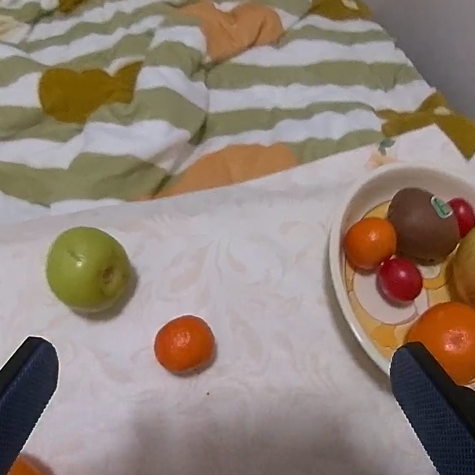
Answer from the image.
**Question:** To carry the small orange at pixel <184, 344> over to the green apple, should the arm head toward the right side of the frame?
(A) no
(B) yes
**Answer:** A

**Question:** Turn this picture upside down. Is the green apple then on the right or left of the small orange at pixel <184, 344>?
(A) right
(B) left
**Answer:** A

**Question:** If a horizontal line sweeps down the photo from its top edge, which would it touch first, the small orange at pixel <184, 344> or the green apple?
(A) the small orange
(B) the green apple
**Answer:** B

